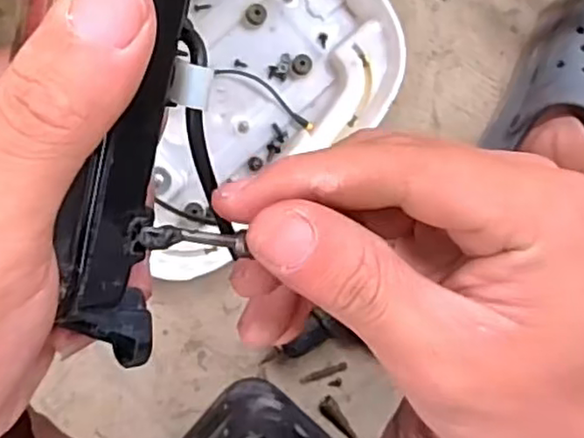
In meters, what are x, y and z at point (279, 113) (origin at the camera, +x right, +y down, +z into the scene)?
(-0.013, -0.108, 0.656)

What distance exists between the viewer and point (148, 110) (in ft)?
0.475

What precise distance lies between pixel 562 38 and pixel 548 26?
1.16 inches

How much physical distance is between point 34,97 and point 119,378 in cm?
59.4

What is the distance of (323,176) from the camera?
0.510 feet

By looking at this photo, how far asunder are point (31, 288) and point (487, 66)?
2.103ft

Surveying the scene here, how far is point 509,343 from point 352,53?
523 millimetres

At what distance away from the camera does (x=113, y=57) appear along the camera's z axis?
121 mm

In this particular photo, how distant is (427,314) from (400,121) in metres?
0.542

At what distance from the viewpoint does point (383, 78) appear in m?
0.639

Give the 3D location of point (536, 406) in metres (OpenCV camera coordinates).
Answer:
(0.058, 0.044, 0.162)

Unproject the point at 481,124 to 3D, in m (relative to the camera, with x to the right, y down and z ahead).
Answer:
(0.202, -0.102, 0.697)

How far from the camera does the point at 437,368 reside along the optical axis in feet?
0.521

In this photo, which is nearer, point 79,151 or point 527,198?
point 79,151

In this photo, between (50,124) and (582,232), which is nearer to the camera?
(50,124)

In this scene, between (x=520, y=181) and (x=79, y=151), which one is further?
(x=520, y=181)

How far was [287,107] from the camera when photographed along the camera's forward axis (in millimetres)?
656

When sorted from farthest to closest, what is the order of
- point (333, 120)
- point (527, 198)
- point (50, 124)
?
point (333, 120)
point (527, 198)
point (50, 124)

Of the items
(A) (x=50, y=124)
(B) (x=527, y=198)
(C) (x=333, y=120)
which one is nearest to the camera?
(A) (x=50, y=124)

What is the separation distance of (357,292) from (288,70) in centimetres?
52.7

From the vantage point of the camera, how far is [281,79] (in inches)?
25.79

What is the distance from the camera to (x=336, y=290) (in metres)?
0.156

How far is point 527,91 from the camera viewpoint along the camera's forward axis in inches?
25.98
